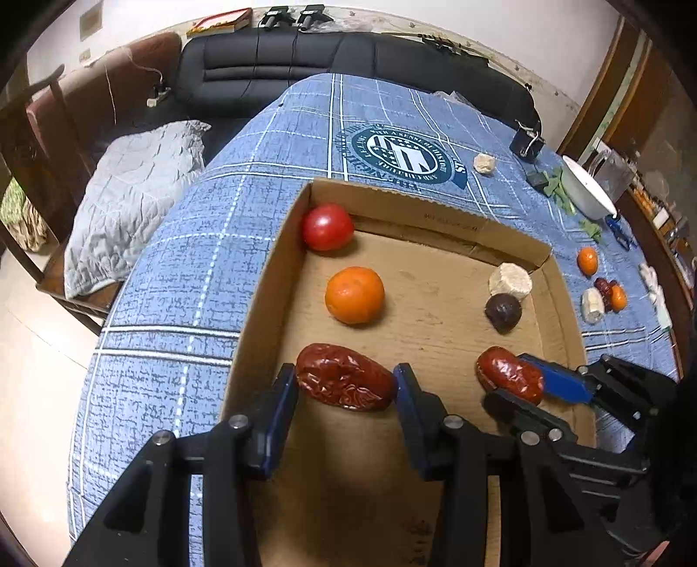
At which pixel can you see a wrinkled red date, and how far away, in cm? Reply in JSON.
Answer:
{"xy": [343, 383], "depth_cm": 10.4}

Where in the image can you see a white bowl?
(585,194)

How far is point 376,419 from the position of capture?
0.401ft

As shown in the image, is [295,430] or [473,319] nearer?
[295,430]

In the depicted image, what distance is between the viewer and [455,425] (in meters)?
0.072

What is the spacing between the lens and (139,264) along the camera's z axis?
143 mm

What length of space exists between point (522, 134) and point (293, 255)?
473 mm

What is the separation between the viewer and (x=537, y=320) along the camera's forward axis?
174 millimetres

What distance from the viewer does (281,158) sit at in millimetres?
212

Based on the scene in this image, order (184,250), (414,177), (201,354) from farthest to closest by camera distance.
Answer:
1. (414,177)
2. (184,250)
3. (201,354)

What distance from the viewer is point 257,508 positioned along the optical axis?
9.1cm

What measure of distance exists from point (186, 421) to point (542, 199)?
1.457ft

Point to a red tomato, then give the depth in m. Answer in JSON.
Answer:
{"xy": [327, 227], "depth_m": 0.152}

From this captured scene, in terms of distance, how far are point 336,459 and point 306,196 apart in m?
0.146

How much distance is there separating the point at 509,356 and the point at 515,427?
0.138 feet

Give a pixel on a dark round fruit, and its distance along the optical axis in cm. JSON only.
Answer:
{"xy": [502, 311], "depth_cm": 14.9}

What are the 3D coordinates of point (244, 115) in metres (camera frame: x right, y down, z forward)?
(-0.436, -0.804, 0.906)

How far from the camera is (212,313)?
0.133m

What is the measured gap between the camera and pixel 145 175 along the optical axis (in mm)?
429

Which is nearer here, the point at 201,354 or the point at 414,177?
the point at 201,354

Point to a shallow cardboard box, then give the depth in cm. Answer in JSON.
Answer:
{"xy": [429, 215], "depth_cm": 16.7}

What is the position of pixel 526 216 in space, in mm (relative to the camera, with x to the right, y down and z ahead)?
(211, -96, 246)
